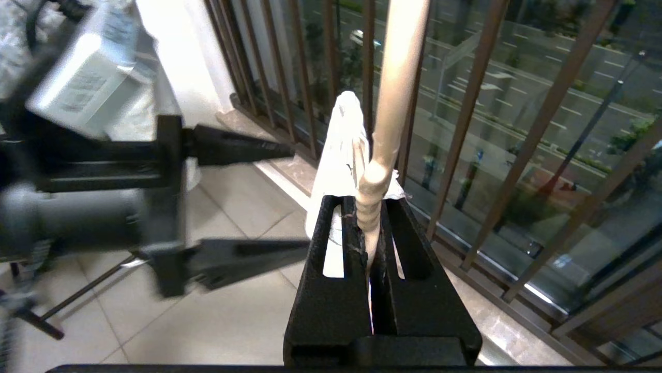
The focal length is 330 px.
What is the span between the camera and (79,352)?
1.308 metres

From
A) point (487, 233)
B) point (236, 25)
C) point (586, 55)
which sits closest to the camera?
point (586, 55)

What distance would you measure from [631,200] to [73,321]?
1.853 m

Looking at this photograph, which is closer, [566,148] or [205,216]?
[566,148]

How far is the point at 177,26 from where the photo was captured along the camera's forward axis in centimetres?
130.1

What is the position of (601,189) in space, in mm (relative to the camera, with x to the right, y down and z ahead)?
(450, -3, 554)

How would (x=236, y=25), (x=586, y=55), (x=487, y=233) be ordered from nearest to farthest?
(x=586, y=55) < (x=487, y=233) < (x=236, y=25)

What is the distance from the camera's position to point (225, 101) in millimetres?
1642

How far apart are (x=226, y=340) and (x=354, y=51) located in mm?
1085

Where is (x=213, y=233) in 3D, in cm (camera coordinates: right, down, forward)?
(-53.9, 19.7, 155.4)

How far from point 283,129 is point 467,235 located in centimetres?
86.1

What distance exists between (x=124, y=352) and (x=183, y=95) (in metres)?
1.067

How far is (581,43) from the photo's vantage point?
457 millimetres

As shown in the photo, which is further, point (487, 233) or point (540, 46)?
point (487, 233)

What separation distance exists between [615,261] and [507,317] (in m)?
0.338

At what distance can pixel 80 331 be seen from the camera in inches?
53.74

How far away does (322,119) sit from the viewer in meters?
1.140

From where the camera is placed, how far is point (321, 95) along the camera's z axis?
1.043 m

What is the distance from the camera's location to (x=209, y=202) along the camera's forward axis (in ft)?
5.515

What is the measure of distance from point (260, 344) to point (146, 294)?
570 mm

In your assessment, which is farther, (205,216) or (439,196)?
(205,216)

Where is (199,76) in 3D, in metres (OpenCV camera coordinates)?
(-0.587, -0.507, 1.501)

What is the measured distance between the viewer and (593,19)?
1.405 feet
